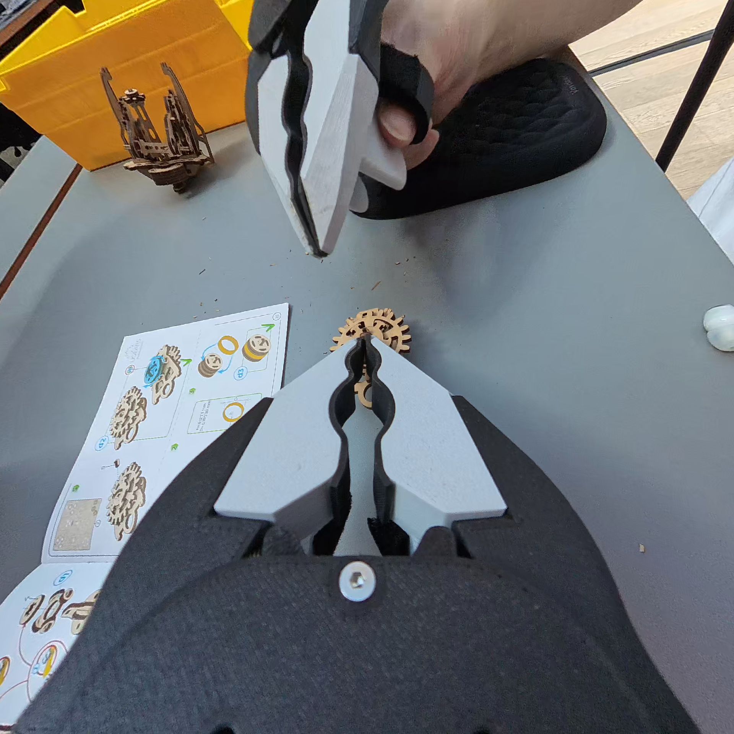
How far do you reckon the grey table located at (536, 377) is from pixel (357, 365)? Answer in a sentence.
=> distance from the grey table located at (536, 377) to pixel (357, 365) is roughly 0.093m
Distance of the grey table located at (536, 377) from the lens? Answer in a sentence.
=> Seen from the camera, the grey table located at (536, 377) lies at a depth of 0.153m.
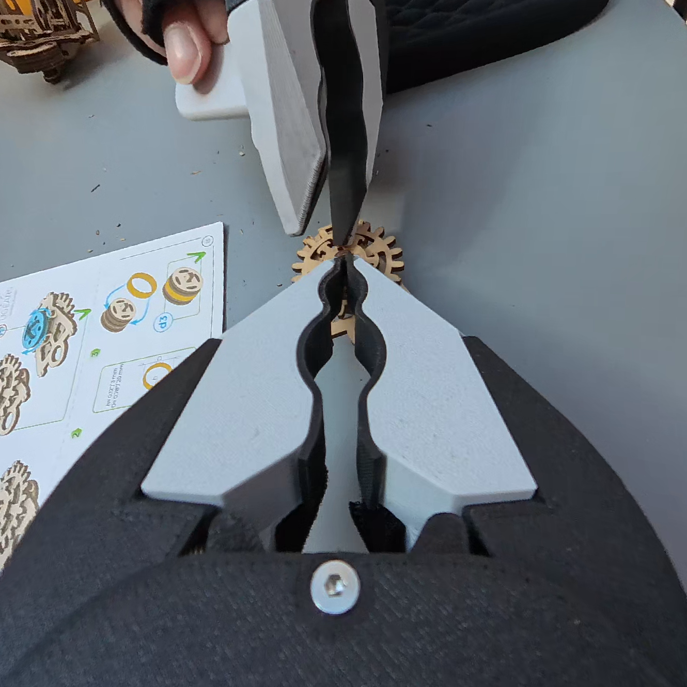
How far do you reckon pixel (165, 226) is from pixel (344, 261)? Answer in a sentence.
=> distance from pixel (165, 226) to pixel (344, 261) is roughly 0.135m
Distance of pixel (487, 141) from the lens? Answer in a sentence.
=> Seen from the camera, pixel (487, 141) lies at a depth of 0.188m.
